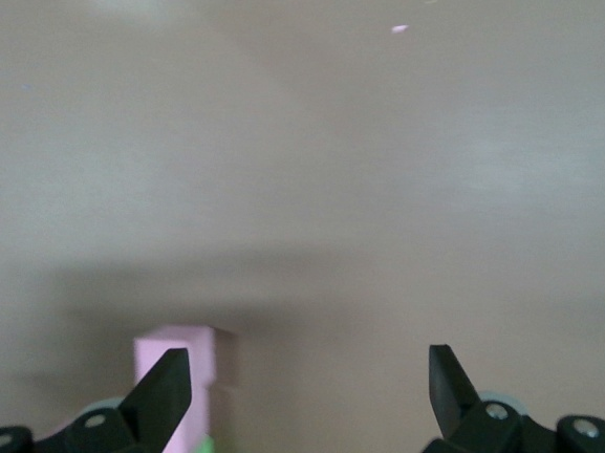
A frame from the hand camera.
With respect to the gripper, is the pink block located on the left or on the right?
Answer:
left
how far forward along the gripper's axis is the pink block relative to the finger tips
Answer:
around 27.0 cm
